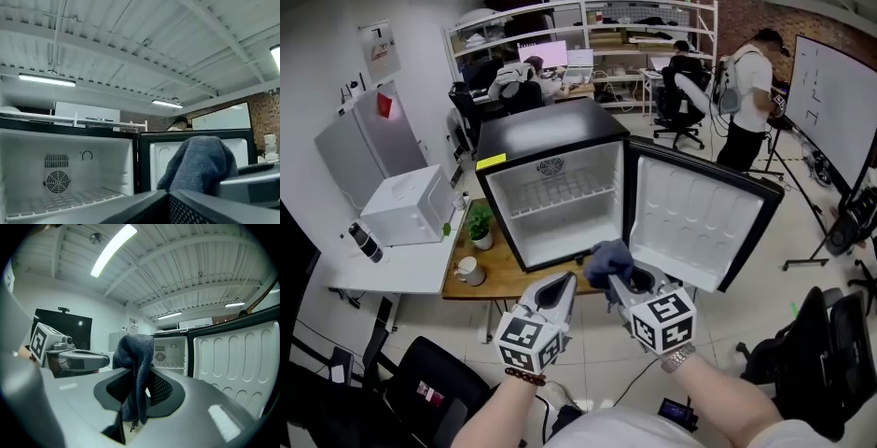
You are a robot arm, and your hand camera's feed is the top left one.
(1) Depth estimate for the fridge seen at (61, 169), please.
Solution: ~475 millimetres
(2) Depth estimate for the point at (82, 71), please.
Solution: ~3255 millimetres
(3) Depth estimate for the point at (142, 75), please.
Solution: ~3355 millimetres
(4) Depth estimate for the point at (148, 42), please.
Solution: ~2318 millimetres
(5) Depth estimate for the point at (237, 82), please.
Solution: ~3216 millimetres
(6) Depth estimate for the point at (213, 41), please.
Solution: ~2093 millimetres
